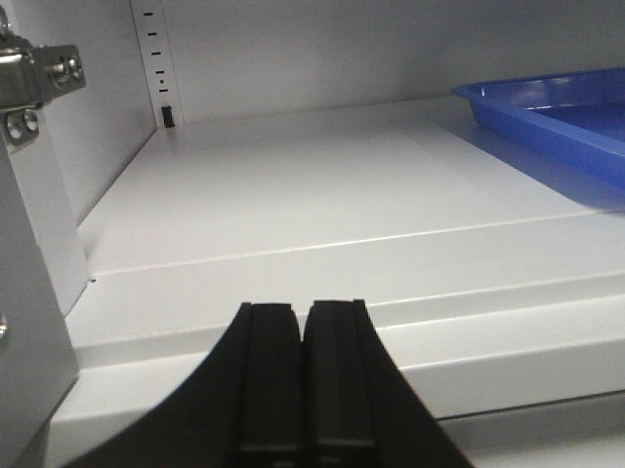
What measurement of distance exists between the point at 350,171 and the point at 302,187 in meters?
0.046

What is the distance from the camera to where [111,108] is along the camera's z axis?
39.5cm

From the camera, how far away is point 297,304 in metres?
0.202

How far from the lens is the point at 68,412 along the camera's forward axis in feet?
0.556

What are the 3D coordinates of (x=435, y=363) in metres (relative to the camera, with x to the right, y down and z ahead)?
(0.047, 0.054, 0.171)

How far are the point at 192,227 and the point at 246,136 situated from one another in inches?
8.98

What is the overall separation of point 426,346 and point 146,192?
0.246 m

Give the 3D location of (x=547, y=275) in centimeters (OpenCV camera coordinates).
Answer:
(10.4, 2.7, 20.6)

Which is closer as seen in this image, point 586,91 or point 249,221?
point 249,221

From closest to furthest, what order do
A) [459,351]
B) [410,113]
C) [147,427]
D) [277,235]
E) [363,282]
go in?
1. [147,427]
2. [459,351]
3. [363,282]
4. [277,235]
5. [410,113]

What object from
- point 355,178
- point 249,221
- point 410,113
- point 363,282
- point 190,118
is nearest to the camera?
point 363,282

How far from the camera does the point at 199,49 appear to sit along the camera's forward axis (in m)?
0.542

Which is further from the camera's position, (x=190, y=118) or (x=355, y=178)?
(x=190, y=118)

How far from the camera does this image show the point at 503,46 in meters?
0.579

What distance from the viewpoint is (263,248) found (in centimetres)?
25.3

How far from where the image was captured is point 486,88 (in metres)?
0.456

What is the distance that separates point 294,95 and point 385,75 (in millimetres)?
111

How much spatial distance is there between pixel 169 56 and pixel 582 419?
49.9 centimetres

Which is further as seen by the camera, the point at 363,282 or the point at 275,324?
the point at 363,282

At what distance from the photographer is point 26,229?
158mm

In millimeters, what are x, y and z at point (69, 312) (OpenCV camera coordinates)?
(-99, 44, 208)

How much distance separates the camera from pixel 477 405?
0.601ft

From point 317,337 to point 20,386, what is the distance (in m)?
0.113
